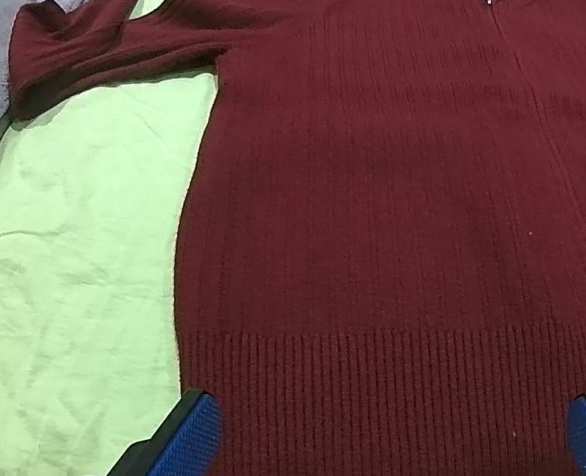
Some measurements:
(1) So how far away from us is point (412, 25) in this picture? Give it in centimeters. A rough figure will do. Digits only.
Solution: 39
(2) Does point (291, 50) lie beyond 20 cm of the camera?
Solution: yes
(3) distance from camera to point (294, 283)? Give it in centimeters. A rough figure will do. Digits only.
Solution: 25
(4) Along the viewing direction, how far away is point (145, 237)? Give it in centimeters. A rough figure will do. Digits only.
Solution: 32
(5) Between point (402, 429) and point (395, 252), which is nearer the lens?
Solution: point (402, 429)
